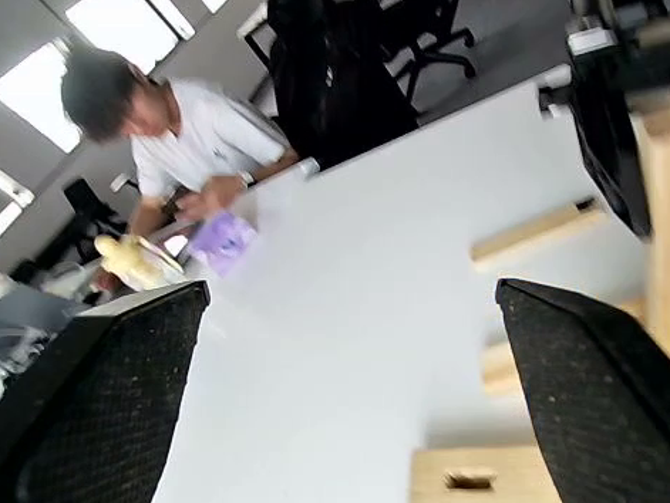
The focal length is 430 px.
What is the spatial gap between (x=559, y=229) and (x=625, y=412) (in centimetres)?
36.2

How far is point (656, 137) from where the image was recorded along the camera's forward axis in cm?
14.3

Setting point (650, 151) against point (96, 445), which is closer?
point (96, 445)

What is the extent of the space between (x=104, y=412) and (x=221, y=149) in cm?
102.6

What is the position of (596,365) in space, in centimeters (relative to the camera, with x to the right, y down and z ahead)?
(3.7, 1.6, 6.1)

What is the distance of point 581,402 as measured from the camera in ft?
0.213

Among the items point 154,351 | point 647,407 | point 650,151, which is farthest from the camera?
point 650,151

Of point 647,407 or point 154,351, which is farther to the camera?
point 154,351

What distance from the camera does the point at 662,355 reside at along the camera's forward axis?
59 mm

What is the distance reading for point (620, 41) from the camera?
0.175 m

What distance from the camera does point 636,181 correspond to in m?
0.165

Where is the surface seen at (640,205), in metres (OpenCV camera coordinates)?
(0.118, -0.018, 0.166)

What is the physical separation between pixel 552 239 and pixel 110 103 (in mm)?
904

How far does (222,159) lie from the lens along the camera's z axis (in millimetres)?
1036

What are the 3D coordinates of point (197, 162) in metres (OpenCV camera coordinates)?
(-0.334, -0.215, 1.051)

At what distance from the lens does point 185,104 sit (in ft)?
3.305

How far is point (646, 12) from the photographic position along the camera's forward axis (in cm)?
17.3

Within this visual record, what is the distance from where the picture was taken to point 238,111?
1.001 metres

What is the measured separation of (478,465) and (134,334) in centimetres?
27.8

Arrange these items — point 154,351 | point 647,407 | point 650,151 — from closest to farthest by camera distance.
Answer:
point 647,407, point 154,351, point 650,151

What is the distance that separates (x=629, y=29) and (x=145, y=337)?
0.208 metres

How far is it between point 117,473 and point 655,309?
0.211m
